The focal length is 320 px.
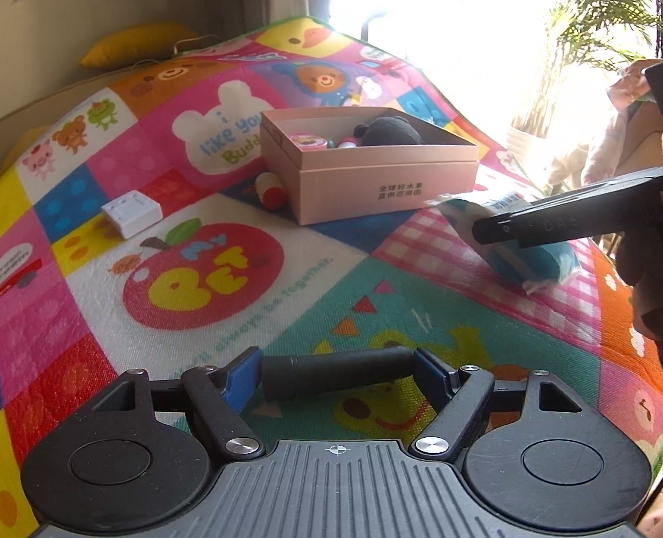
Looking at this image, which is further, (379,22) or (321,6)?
(379,22)

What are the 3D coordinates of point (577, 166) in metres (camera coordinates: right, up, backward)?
(0.794, 0.338, -0.783)

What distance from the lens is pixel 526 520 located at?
33mm

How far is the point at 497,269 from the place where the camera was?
22.6 centimetres

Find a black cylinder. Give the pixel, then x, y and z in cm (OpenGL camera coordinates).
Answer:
[336,373], at (0.2, -4.6, -13.6)

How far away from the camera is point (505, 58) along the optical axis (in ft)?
4.587

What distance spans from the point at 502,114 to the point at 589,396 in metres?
2.014

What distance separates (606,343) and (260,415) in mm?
243

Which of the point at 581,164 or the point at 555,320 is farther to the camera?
the point at 581,164

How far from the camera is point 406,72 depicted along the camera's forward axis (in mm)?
566

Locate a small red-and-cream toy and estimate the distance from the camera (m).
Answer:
(271, 190), 0.298 m

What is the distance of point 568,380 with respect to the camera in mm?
152

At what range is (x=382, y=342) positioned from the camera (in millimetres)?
185

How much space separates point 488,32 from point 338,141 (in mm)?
1905

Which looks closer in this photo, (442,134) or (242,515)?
(242,515)

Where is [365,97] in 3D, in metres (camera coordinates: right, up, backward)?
(0.058, 0.297, -0.503)

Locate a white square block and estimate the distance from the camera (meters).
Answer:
[131,212], 0.277 meters

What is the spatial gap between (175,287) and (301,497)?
0.203m

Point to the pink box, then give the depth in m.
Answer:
(379, 188), 0.286 m

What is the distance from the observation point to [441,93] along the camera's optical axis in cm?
59.8

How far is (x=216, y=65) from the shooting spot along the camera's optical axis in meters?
0.440
